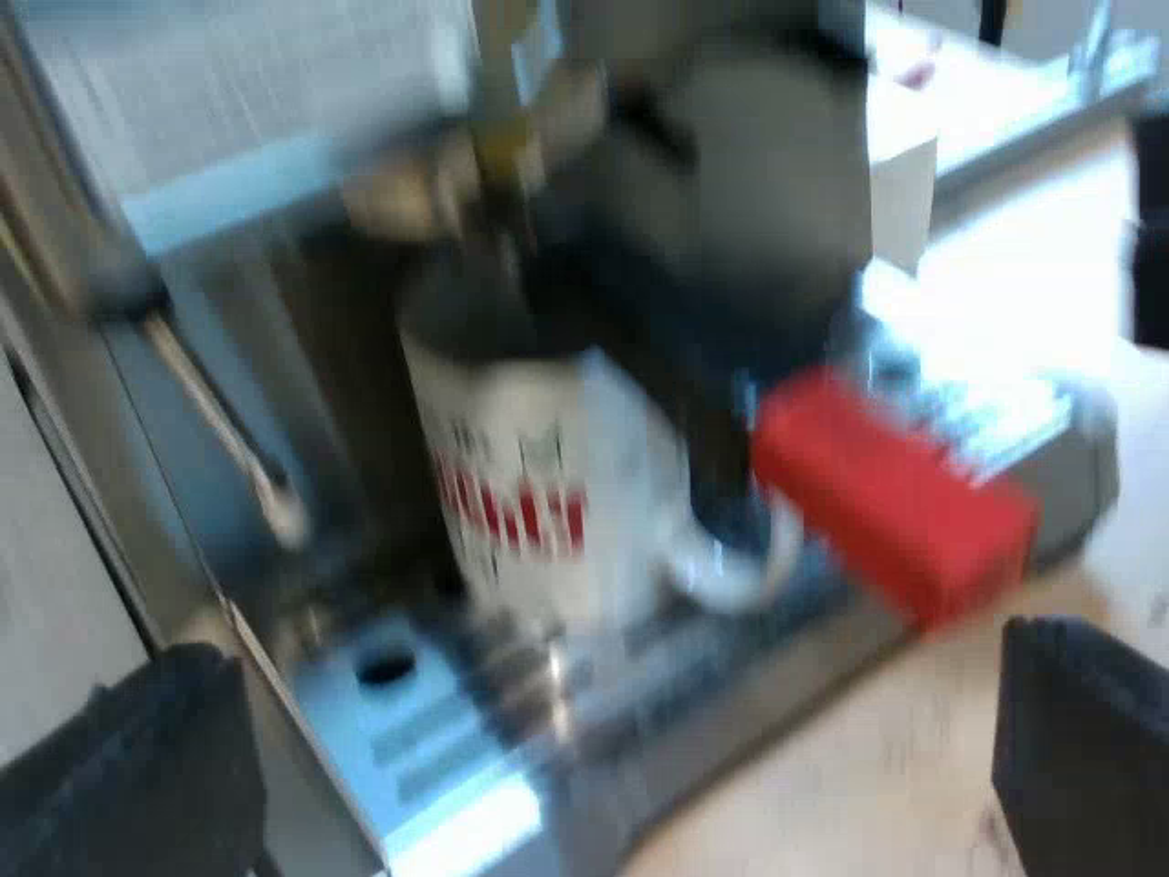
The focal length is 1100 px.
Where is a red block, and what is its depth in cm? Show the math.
Pixel: (895, 494)
Endpoints: (757, 425), (1013, 584)
Size in pixels = √((1013 − 757)² + (584 − 425)²) = 301 px
Real size ≈ 4.8 cm
Distance = focal length × real size / size in pixels = 1100 × 4.8 / 301 = 17.5 cm
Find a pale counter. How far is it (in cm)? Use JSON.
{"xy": [1023, 90], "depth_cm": 67.6}
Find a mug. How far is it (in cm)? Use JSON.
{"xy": [530, 494], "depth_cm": 30.3}
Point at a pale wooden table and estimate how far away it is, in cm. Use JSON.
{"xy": [877, 784], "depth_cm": 35.5}
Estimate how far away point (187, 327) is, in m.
0.302
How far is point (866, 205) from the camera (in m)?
0.457
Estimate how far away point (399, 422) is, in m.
0.359
